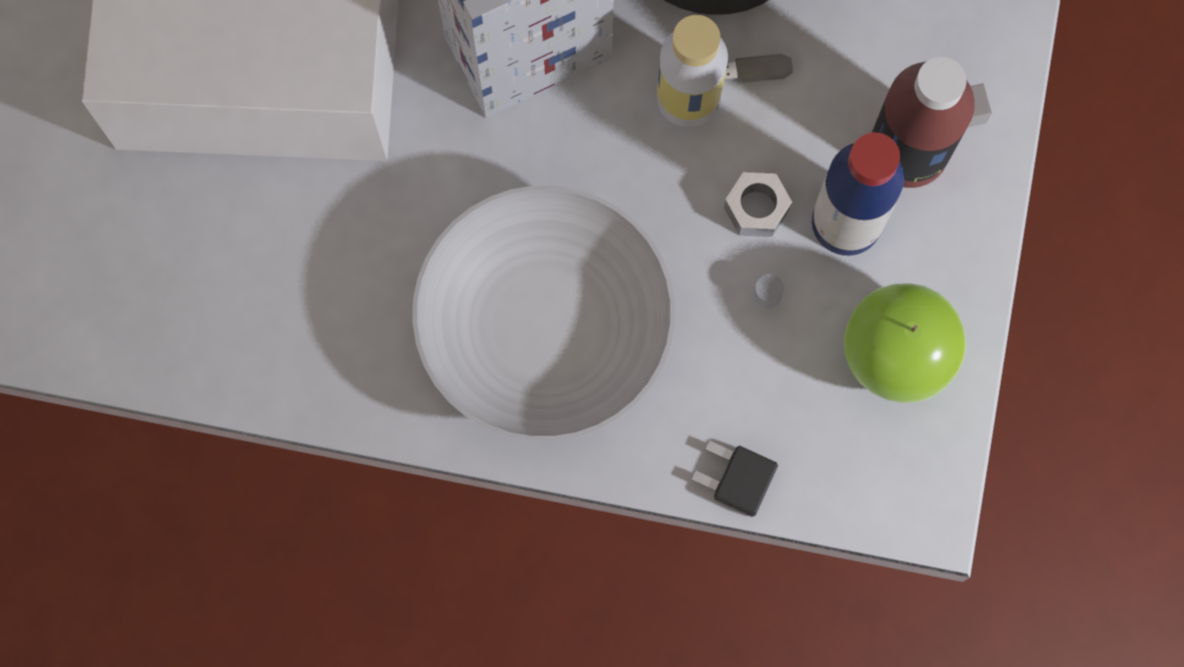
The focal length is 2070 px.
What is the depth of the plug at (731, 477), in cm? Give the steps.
Physical size ≈ 3.9 cm
Edge pixels: (721, 502), (745, 448)
Size in the image = sqrt((745 - 721)^2 + (502 - 448)^2) = 59 px
Depth = focal length * physical size / size in the image = 2070 * 3.9 / 59 = 136.8 cm
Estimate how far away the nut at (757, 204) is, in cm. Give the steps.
Physical size ≈ 4.3 cm
Edge pixels: (725, 203), (790, 206)
Size in the image = sqrt((790 - 725)^2 + (206 - 203)^2) = 65 px
Depth = focal length * physical size / size in the image = 2070 * 4.3 / 65 = 136.9 cm
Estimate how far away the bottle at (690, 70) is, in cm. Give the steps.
Physical size ≈ 4.3 cm
Edge pixels: (659, 67), (725, 74)
Size in the image = sqrt((725 - 659)^2 + (74 - 67)^2) = 66 px
Depth = focal length * physical size / size in the image = 2070 * 4.3 / 66 = 134.9 cm
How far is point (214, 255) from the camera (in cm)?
139.7
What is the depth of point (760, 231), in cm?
138.7
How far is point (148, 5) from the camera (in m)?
1.33
